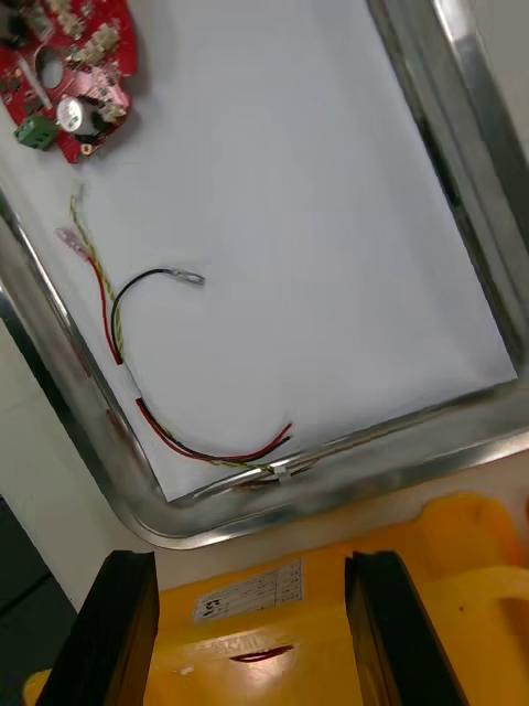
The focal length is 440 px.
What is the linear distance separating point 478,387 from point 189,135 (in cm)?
19.6

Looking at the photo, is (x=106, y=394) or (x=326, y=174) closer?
(x=326, y=174)

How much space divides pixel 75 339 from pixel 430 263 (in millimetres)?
201

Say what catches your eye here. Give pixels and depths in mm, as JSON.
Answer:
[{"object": "circuit board", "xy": [73, 83], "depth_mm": 216}]

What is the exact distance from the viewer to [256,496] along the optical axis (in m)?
0.247

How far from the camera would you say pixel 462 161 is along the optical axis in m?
0.188

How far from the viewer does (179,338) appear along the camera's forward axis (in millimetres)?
250

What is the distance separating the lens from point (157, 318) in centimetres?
24.9

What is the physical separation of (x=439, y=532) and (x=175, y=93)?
0.867ft

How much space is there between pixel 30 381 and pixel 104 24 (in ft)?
0.674

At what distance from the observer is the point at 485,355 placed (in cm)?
21.8

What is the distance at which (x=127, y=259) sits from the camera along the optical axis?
0.244m

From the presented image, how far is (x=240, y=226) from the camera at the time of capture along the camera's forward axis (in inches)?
8.91

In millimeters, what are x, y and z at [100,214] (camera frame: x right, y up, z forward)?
(-86, 77, 240)

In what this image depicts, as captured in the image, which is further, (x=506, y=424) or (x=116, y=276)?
(x=116, y=276)

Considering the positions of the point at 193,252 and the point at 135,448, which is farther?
the point at 135,448

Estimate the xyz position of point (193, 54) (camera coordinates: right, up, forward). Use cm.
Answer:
(-3.0, 14.5, 20.9)

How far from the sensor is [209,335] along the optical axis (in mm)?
245
